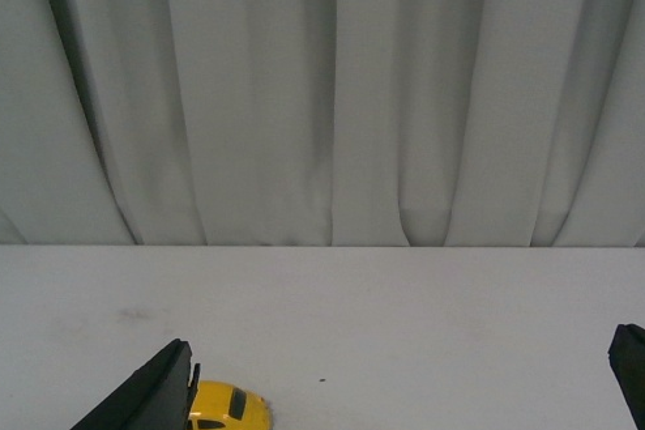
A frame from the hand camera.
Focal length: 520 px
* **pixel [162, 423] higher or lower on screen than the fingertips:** lower
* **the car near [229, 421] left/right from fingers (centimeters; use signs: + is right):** -8.2
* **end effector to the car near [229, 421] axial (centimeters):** 15.9
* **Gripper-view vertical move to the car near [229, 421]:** down
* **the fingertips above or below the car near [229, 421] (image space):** above
